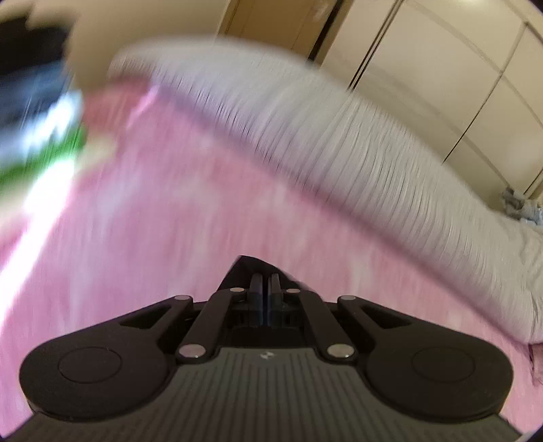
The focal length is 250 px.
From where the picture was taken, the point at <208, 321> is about 8 cm away.
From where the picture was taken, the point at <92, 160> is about 28 cm away.
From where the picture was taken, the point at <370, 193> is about 42 cm away.
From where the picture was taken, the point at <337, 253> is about 37 cm away.
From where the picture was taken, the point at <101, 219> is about 24 cm away.
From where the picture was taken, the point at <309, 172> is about 43 cm away.
